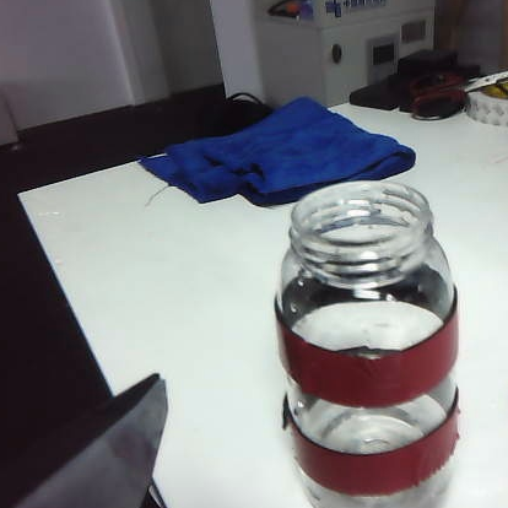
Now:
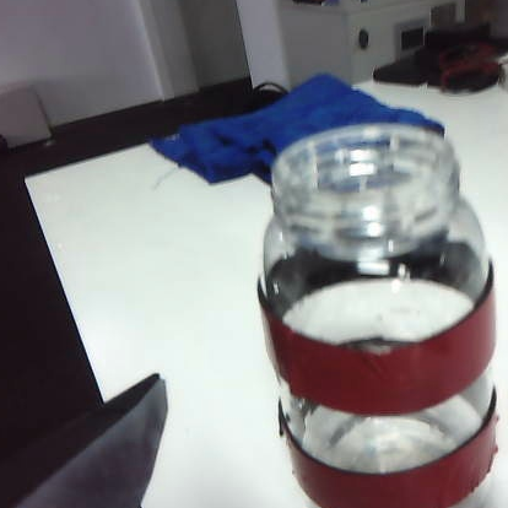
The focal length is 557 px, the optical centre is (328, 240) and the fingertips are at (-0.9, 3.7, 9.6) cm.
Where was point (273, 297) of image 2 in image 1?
[288, 313]
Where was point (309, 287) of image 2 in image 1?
[312, 306]
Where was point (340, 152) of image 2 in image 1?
[341, 201]
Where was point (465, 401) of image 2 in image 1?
[432, 399]
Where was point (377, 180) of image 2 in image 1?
[369, 224]
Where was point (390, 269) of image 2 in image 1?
[380, 295]
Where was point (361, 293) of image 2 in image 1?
[354, 311]
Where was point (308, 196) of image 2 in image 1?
[319, 239]
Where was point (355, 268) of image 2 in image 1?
[352, 293]
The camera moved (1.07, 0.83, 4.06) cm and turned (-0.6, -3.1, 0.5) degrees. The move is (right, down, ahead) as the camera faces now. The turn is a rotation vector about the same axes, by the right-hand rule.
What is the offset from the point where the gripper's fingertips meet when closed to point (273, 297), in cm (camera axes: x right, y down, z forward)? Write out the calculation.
Match in image 1: (288, 313)
Lens distortion: small
With the camera's turn undone = (288, 313) rotated by (0.6, 3.1, -0.5) degrees = (319, 307)
Disparity in x = 319 - 273 = 46 px
Pixels from centre = 319 - 328 = -9 px
Depth = (focal length · move right - pixels from centre · move ahead) / disparity = (557 · 1.07 - (-9) · 4.06) / 46 = (595.99 - (-36.54)) / 46 = 632.53 / 46 = 13.8 cm
Right of the camera = (x - centre x) · depth / focal length = (273 - 328) · 13.8 / 557 = -1.4 cm
Down from the camera = (y - centre y) · depth / focal length = (297 - 240) · 13.8 / 557 = 1.4 cm
Offset = (right, down, depth) - fingertips = (-1.4, 1.4, 13.8) - (-0.9, 3.7, 9.6) = (-0.5, -2.3, 4.2) cm
Would the fingertips close on that exact spot? no
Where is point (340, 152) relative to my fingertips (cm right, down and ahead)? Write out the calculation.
Match in image 1: (341, 201)
Lens distortion: small
With the camera's turn undone = (341, 201) rotated by (0.6, 3.1, -0.5) degrees = (371, 195)
Disparity in y = 195 - 152 = 43 px
Pixels from centre = 195 - 240 = -45 px
Depth = (focal length · move down - pixels from centre · move ahead) / disparity = (557 · 0.83 - (-45) · 4.06) / 43 = (462.31 - (-182.7)) / 43 = 645.01 / 43 = 15.0 cm
Right of the camera = (x - centre x) · depth / focal length = (340 - 328) · 15.0 / 557 = 0.3 cm
Down from the camera = (y - centre y) · depth / focal length = (152 - 240) · 15.0 / 557 = -2.4 cm
Offset = (right, down, depth) - fingertips = (0.3, -2.4, 15.0) - (-0.9, 3.7, 9.6) = (1.2, -6.1, 5.4) cm
Would the fingertips close on that exact spot? no
